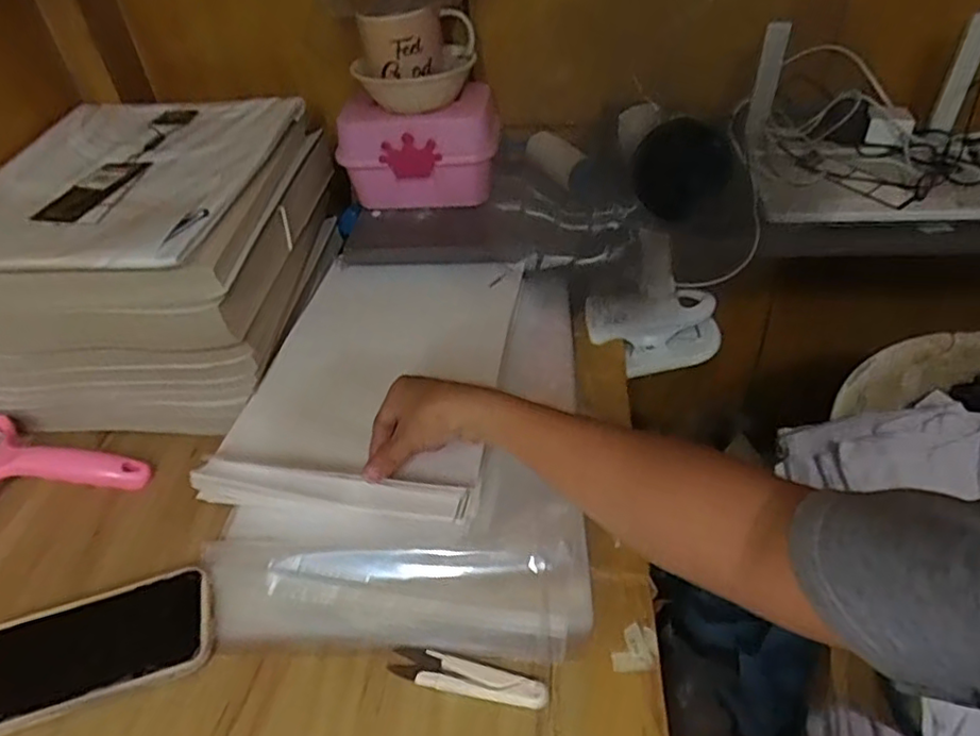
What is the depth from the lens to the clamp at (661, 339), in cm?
69.1
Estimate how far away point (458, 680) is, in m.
0.43
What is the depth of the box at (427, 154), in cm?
75.3
